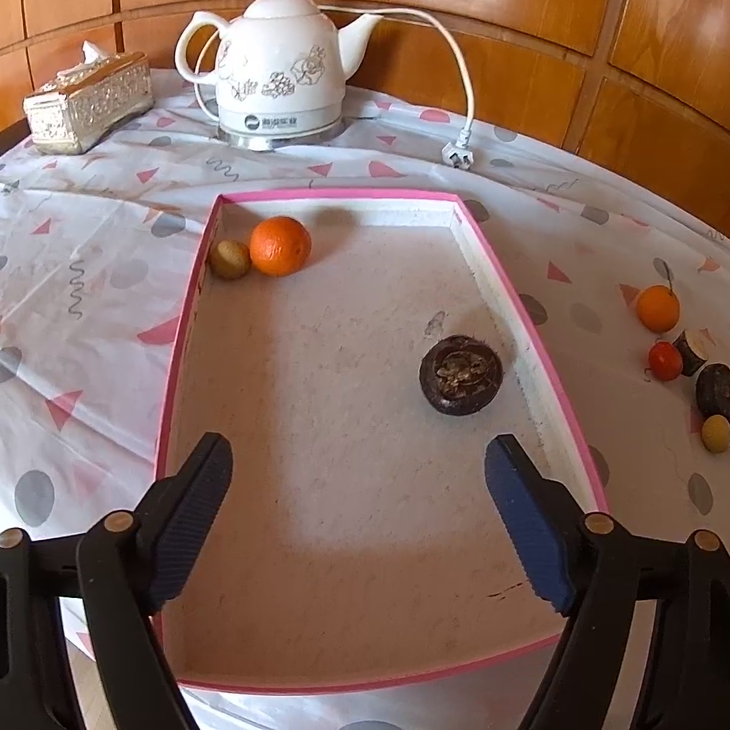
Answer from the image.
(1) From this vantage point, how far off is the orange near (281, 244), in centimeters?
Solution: Around 24 cm.
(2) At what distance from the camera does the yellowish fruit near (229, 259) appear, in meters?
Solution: About 0.24 m from the camera.
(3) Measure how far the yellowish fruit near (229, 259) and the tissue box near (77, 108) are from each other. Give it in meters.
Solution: My estimate is 0.37 m.
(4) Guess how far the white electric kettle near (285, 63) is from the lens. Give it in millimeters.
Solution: Its depth is about 336 mm.
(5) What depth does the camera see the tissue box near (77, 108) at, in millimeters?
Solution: About 366 mm from the camera.
